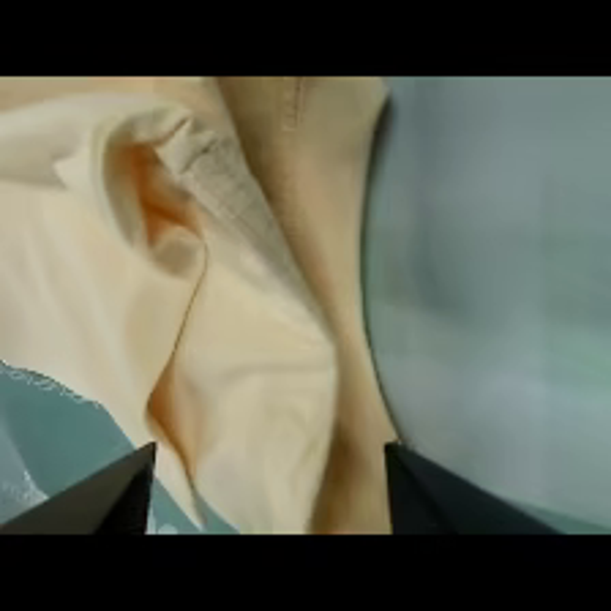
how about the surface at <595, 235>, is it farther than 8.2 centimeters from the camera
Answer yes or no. Yes
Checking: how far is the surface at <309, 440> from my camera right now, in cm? 23.6 centimeters
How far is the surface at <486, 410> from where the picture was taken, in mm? 188 millimeters
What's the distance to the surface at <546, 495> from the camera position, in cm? 18.6 centimeters
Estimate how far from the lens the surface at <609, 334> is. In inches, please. 6.2 inches
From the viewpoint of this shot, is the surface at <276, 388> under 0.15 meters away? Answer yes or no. No
